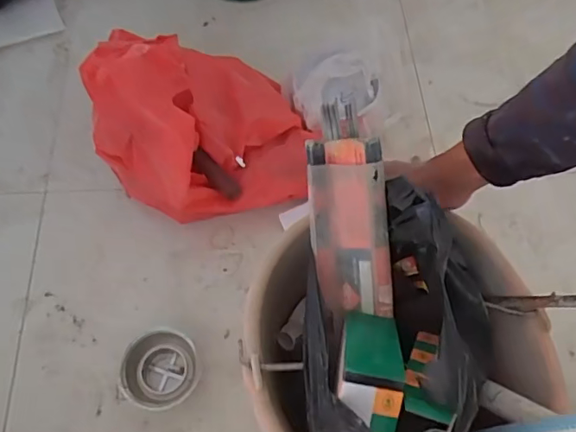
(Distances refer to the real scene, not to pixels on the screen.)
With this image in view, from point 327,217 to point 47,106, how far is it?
586 millimetres

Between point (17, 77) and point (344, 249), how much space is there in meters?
0.66

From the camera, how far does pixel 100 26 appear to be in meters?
0.92

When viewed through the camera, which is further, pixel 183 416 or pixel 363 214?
pixel 183 416

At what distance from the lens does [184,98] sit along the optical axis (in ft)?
2.19

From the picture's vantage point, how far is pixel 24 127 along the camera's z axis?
79.3cm

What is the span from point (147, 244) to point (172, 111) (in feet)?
0.72

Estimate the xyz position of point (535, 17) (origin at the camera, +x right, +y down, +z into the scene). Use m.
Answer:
(0.485, -0.388, 0.991)

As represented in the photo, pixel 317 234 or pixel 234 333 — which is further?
pixel 234 333

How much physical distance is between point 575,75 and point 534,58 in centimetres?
69.6

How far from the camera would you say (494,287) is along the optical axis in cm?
52.4

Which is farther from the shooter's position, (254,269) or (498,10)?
(498,10)

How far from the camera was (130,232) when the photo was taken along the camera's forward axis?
0.75 m

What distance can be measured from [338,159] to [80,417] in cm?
45.7

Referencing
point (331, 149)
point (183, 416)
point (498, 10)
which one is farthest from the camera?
point (498, 10)

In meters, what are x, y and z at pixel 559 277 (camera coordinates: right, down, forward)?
(0.401, 0.091, 0.748)

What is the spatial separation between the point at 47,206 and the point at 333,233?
49.0cm

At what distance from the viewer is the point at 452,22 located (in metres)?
0.95

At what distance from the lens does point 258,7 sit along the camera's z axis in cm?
94.8

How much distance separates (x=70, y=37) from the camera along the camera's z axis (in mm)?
899

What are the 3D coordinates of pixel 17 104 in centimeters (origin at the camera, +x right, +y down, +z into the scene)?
(-43.1, -17.8, 80.8)

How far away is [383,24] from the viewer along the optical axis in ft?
2.92

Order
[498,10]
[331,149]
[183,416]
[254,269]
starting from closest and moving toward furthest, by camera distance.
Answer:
[331,149] < [183,416] < [254,269] < [498,10]
